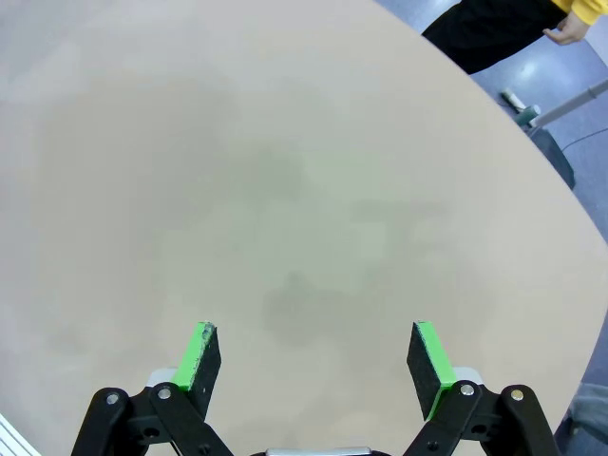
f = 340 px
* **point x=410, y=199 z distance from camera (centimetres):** 29.7
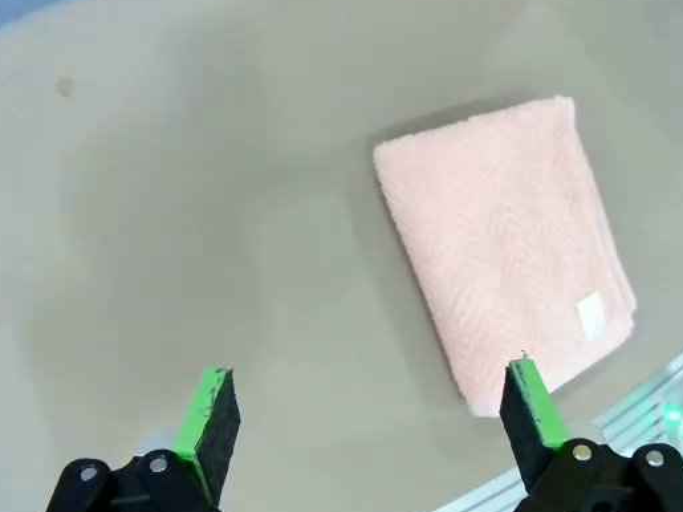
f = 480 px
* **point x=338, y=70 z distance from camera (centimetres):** 42.8
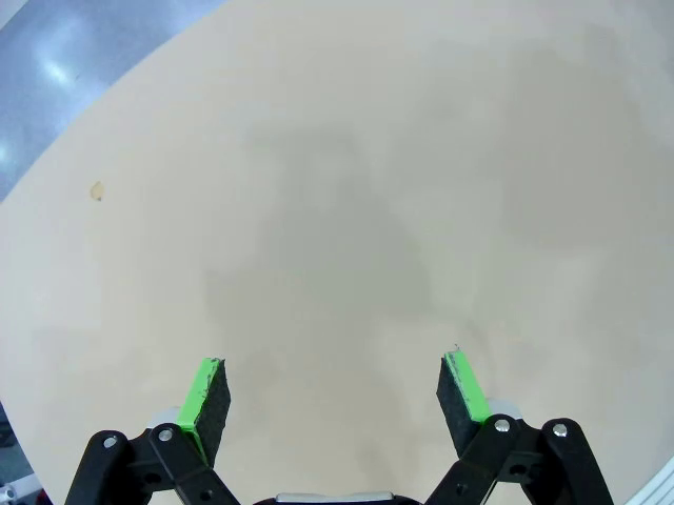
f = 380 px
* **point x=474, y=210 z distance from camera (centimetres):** 25.9
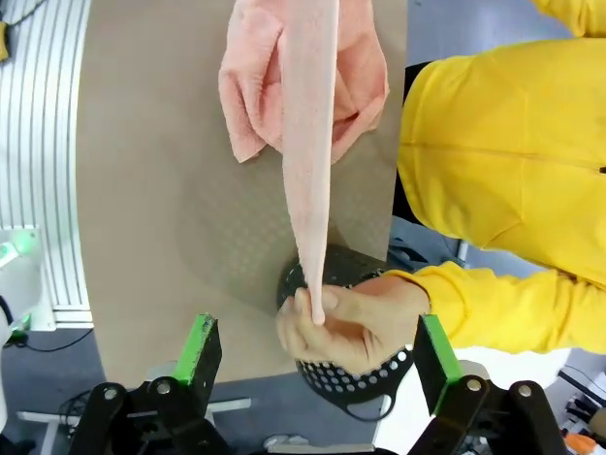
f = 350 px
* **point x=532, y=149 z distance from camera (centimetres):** 43.4
